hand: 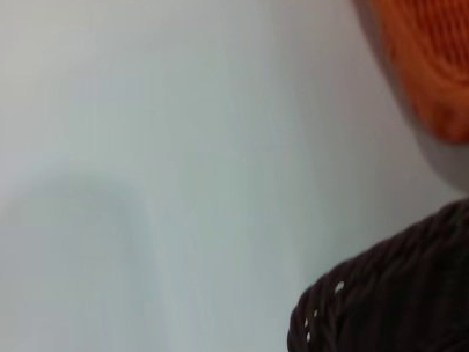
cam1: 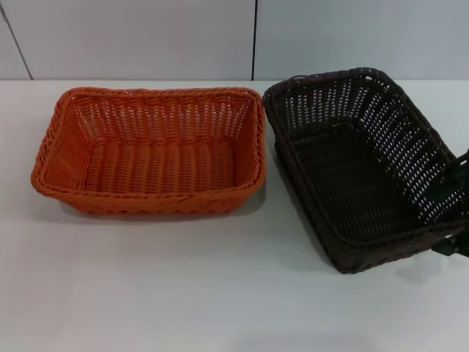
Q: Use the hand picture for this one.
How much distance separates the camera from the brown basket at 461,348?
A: Its depth is about 33.5 cm.
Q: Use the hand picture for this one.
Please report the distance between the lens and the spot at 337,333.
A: The depth is 26.3 cm.
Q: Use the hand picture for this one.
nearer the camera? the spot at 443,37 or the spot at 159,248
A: The spot at 159,248 is nearer.
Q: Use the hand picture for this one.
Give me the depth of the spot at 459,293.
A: It's about 31.6 cm away.
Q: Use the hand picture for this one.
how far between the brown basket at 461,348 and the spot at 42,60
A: About 28.6 cm apart.
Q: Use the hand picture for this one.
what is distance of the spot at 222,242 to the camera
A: The spot at 222,242 sits about 37.5 cm away.
